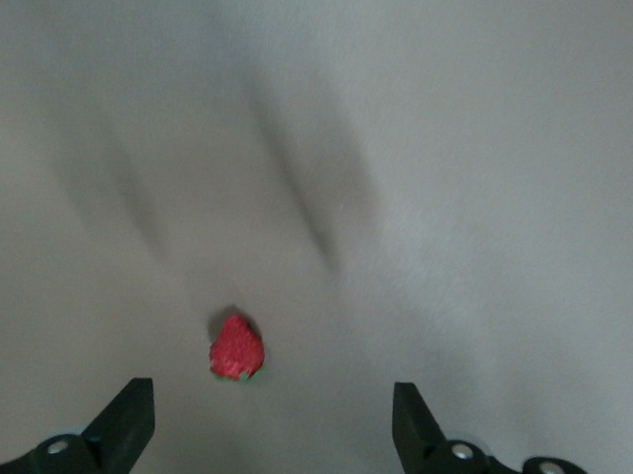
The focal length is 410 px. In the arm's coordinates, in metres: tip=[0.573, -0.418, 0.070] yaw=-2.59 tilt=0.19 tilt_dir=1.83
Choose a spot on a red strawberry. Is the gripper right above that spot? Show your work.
Red strawberry: at (237, 351)
Where the gripper would land: (288, 325)
Error right in the picture ≈ -0.028 m
Error up in the picture ≈ -0.011 m
Picture right, in the arm's axes = (cos(yaw), sin(yaw)) = (cos(-2.59), sin(-2.59)) = (-0.852, -0.524)
Picture up, in the arm's axes = (-sin(yaw), cos(yaw)) = (0.524, -0.852)
Move = error right × picture right + error up × picture up = -0.028 × (-0.852, -0.524) + (-0.011) × (0.524, -0.852) = (0.018, 0.024) m
Goal = tip + move = (0.573, -0.418) + (0.018, 0.024) = (0.591, -0.394) m
Length of the move = √(0.018² + 0.024²) = 0.030 m
Lined up (within 0.02 m)? 0.030 ≥ 0.02, so no
